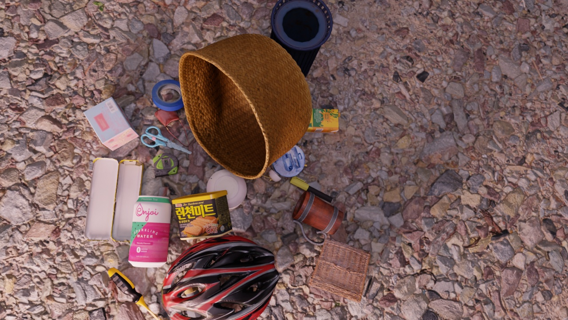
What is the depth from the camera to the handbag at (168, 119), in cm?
107.1
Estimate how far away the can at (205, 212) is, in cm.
99.1
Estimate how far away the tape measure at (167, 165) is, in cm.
104.4
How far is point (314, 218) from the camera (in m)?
1.01
